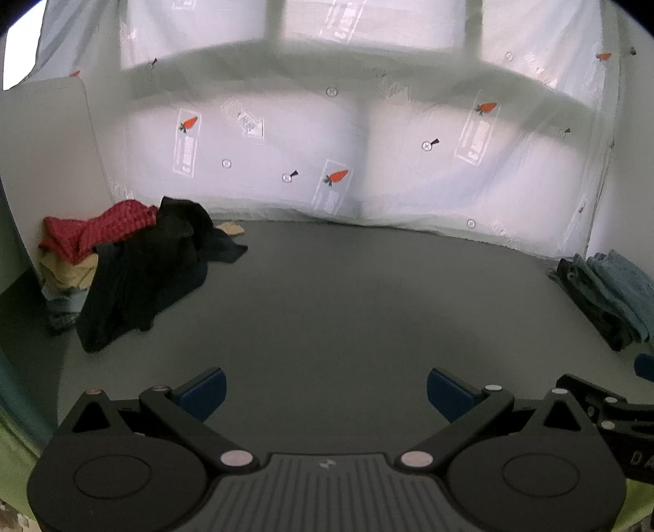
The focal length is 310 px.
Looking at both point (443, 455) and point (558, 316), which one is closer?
point (443, 455)

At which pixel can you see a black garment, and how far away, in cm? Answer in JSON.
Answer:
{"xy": [139, 282], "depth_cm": 53.4}

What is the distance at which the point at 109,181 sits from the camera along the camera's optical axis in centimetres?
77.0

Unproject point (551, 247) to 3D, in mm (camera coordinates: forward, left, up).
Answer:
(850, -761, 181)

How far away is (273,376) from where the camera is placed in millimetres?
457

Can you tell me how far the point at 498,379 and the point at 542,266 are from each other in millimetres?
559

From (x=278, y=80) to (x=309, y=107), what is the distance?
114 mm

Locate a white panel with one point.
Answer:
(45, 164)

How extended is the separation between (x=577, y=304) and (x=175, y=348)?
958 mm

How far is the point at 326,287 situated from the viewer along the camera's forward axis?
2.108 feet

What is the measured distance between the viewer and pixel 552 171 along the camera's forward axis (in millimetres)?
712

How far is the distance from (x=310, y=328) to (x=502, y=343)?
0.374 meters

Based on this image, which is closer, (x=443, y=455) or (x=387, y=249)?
(x=443, y=455)

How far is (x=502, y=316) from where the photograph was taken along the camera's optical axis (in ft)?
1.973

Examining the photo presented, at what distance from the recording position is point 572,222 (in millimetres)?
784

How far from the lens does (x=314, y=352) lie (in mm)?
500

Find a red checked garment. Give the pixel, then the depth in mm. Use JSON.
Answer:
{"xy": [94, 231], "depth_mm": 540}

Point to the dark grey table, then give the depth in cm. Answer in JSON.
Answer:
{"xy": [348, 311], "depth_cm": 58.6}

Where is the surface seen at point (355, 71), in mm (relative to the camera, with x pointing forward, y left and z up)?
(628, -70, 577)

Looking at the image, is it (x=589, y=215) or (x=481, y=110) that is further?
(x=589, y=215)

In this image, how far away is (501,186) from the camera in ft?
2.550
